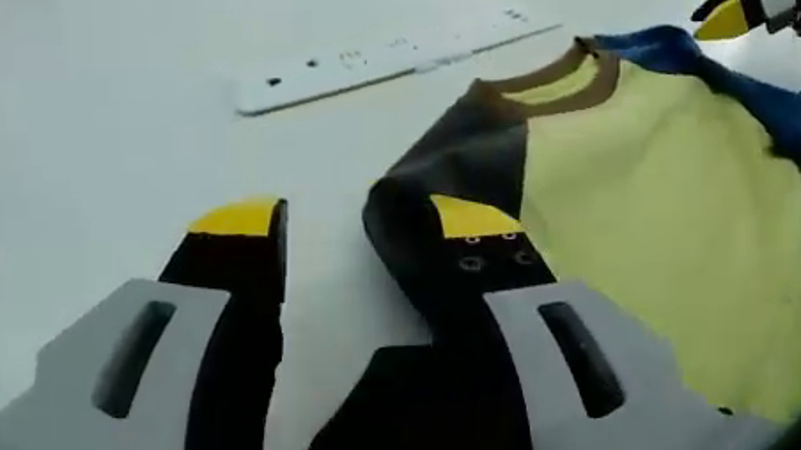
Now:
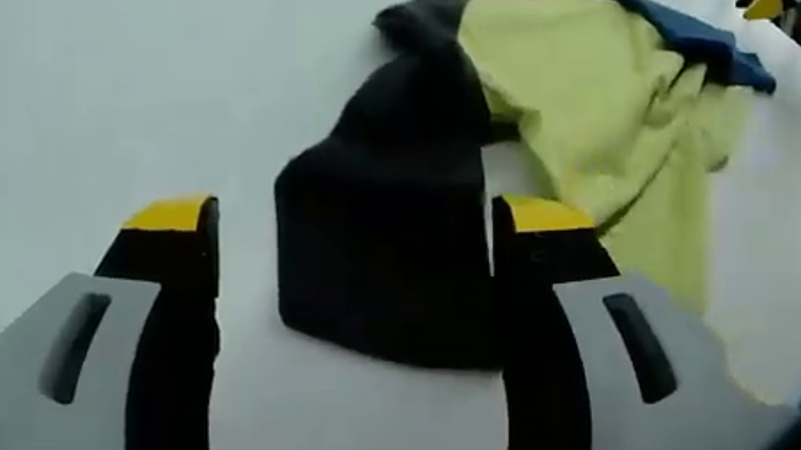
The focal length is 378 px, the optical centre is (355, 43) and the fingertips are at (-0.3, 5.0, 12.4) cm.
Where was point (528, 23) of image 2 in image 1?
[613, 159]
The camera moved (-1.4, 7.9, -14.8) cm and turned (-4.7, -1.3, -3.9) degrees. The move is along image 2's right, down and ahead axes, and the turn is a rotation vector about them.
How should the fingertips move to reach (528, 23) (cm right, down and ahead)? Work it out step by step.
Same point in image 1: (613, 159)
Lens distortion: too large to triangulate
Estimated depth ~ 31.9 cm
Right of the camera ~ 15.9 cm
Down from the camera ~ -1.8 cm
From the fingertips = (right, down, depth) - fingertips = (15.9, -1.8, 31.9) - (-0.3, 5.0, 12.4) = (16.2, -6.8, 19.5) cm
Between the fingers? no
